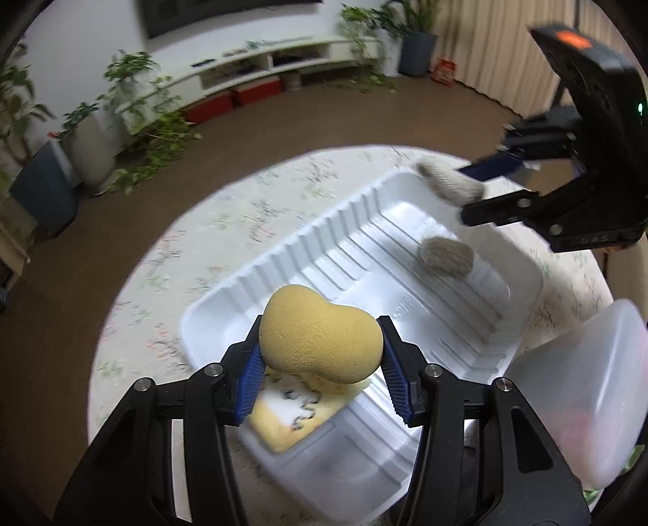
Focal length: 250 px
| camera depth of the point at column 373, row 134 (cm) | 119 |
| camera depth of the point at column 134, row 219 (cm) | 92 |
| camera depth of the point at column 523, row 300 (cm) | 17 |
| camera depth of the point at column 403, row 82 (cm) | 175 |
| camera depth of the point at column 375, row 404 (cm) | 15 |
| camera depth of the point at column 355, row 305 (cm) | 20 |
